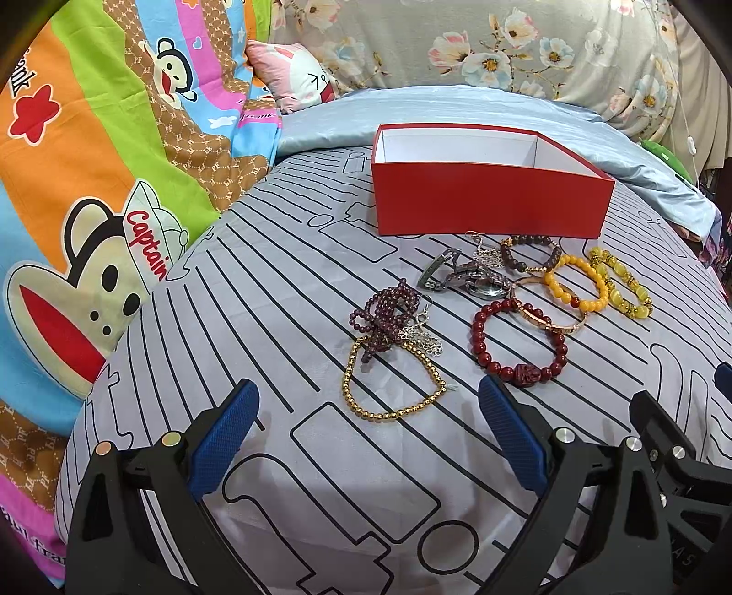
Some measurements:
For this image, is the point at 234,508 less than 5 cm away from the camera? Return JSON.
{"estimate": false}

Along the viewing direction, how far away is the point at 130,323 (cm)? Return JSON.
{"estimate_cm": 19.8}

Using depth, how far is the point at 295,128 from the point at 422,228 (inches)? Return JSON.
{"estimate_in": 19.1}

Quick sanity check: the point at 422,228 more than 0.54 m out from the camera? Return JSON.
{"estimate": false}

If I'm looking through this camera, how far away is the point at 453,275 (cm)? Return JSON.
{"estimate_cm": 18.4}

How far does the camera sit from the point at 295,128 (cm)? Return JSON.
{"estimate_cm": 53.3}

